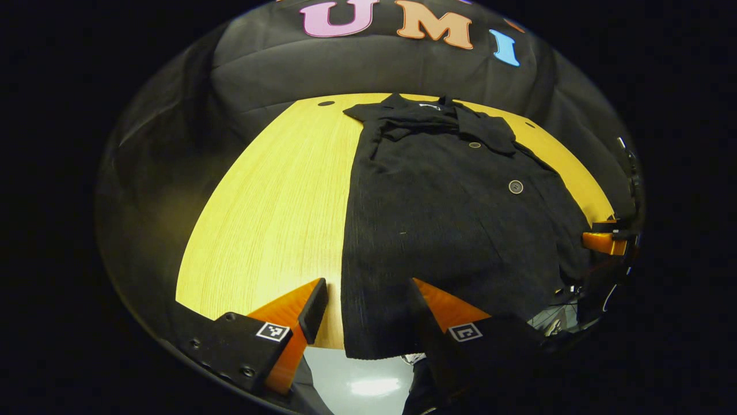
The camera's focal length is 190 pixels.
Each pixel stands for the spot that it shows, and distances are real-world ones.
As the crow flies, the point at (376, 83) to the point at (253, 101) is 51 centimeters.
The segment joining the point at (417, 166) and the point at (392, 208) has a length of 9 centimeters.
The image puts the point at (376, 83) at a depth of 54 centimeters.
In this image, the depth of the point at (392, 208) is roughly 18 centimeters.
The point at (417, 166) appears at a camera distance of 23 centimeters.
Measured point to point, the point at (336, 208) and the point at (310, 194) are 4 centimeters apart.
